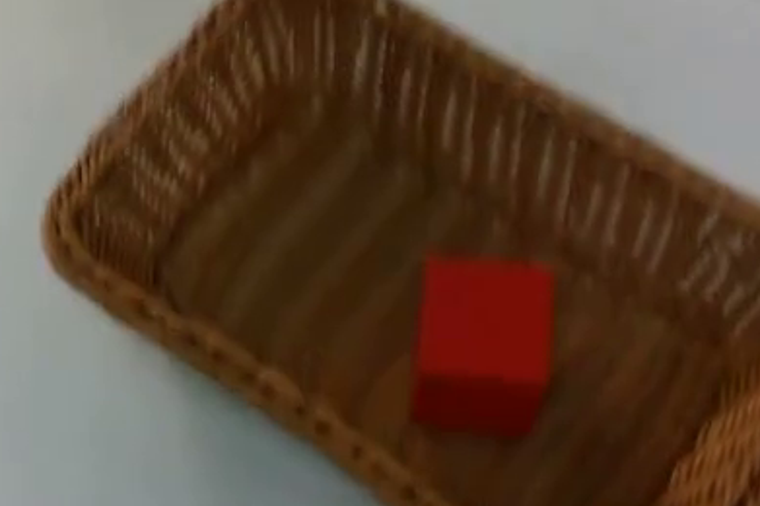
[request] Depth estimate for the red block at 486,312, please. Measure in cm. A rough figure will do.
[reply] 46 centimeters
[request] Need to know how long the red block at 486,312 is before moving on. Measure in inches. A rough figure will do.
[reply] 3 inches
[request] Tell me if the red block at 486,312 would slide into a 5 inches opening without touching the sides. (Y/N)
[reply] Y
